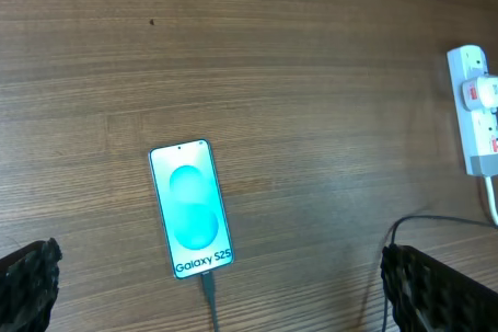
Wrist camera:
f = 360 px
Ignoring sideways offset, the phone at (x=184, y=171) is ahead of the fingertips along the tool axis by 27.0 centimeters.
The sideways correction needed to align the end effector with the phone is 4.8 centimeters left.
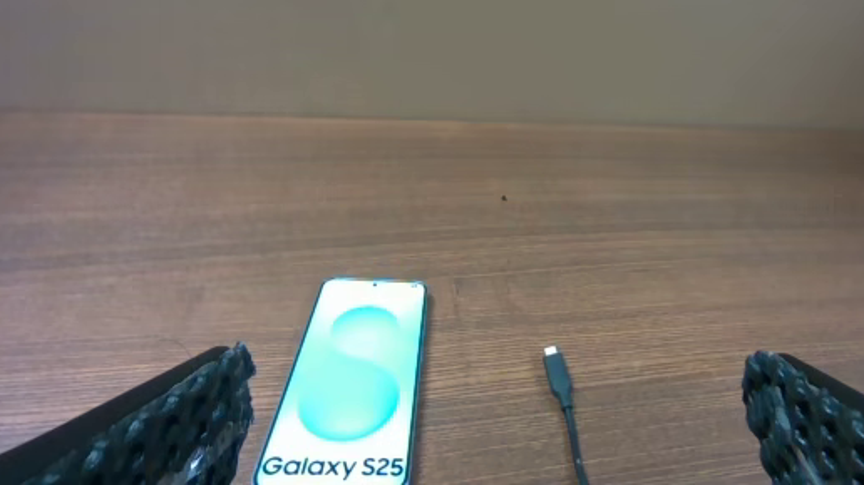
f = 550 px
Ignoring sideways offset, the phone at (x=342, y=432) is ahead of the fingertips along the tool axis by 11.3 centimeters.
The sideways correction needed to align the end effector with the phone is 8.1 centimeters left.
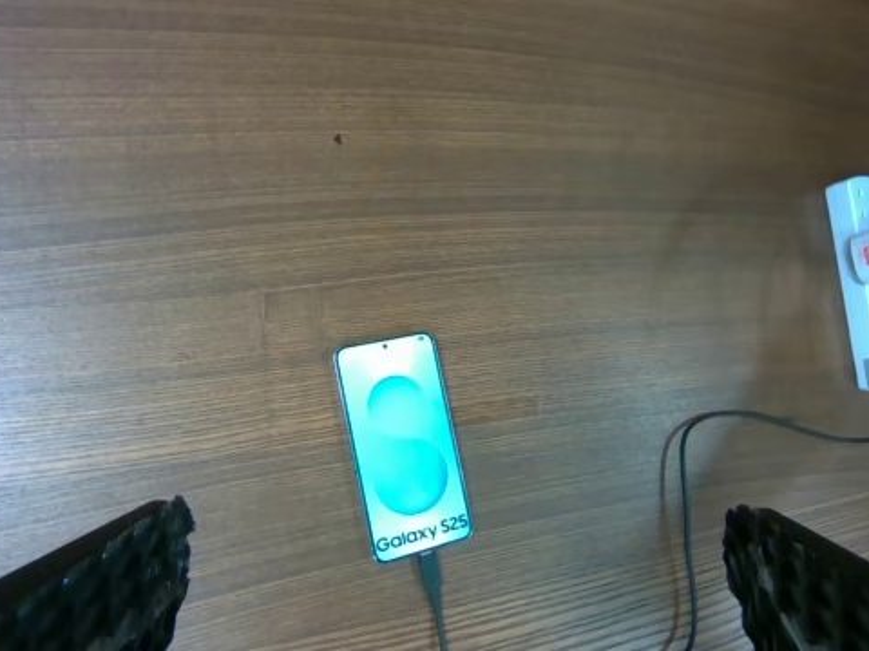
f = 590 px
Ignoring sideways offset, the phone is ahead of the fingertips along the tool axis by 26.4 centimeters.
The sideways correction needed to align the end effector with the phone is 4.8 centimeters left.
